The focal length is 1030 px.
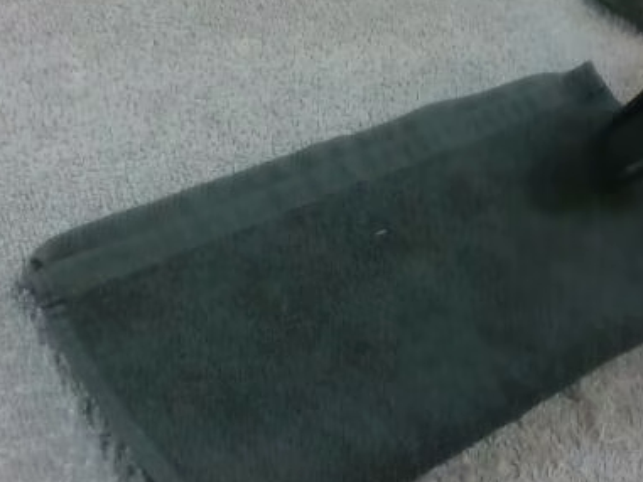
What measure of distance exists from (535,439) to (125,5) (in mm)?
219

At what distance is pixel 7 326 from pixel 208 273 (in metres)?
0.06

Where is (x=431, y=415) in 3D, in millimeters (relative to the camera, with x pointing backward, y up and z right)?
(-345, -59, 37)

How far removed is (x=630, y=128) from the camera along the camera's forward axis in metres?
0.41

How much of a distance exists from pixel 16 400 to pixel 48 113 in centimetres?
10.4

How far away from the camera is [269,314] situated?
345 millimetres

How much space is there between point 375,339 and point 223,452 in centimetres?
6.8

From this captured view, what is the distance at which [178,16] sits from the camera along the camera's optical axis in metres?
0.40

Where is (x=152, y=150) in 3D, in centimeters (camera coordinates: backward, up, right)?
(-36.8, 3.1, -5.8)

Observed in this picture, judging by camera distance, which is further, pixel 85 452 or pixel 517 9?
pixel 517 9

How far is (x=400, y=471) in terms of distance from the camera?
333 millimetres

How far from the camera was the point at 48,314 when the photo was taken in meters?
0.32

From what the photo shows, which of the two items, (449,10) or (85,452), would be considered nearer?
(85,452)

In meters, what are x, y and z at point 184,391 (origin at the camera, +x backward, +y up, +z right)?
(-0.323, -0.047, -0.042)

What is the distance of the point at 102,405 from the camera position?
31.4 centimetres

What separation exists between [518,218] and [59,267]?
0.17m

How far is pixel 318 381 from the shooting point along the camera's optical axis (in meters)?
0.34

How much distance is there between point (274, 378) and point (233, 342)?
0.057 feet

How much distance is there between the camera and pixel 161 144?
370 millimetres

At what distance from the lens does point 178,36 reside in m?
0.40
